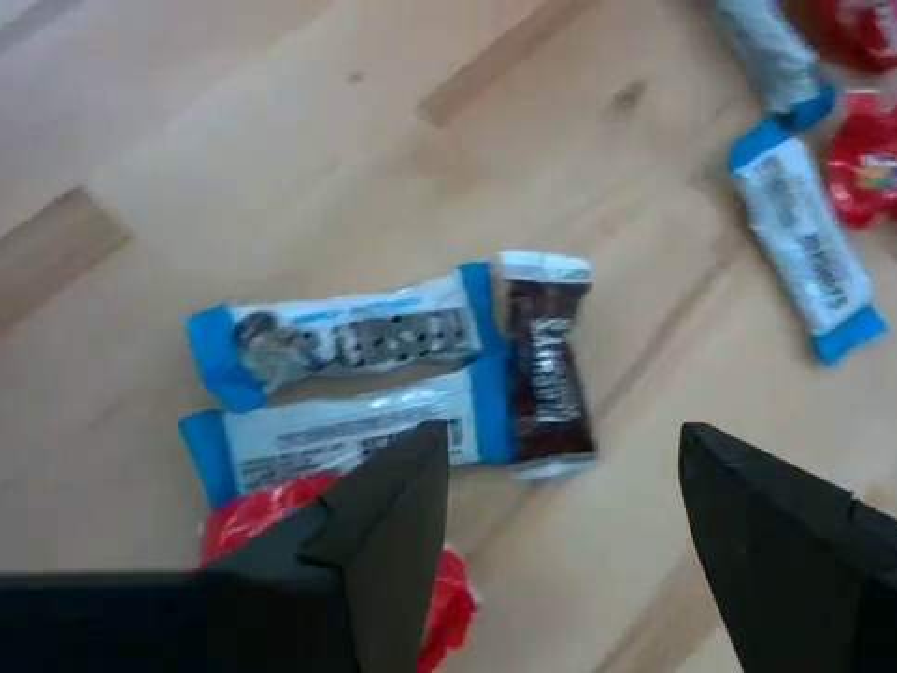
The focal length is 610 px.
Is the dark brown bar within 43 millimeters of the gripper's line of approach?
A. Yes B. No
A.
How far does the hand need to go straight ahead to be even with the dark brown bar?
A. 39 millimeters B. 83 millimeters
B.
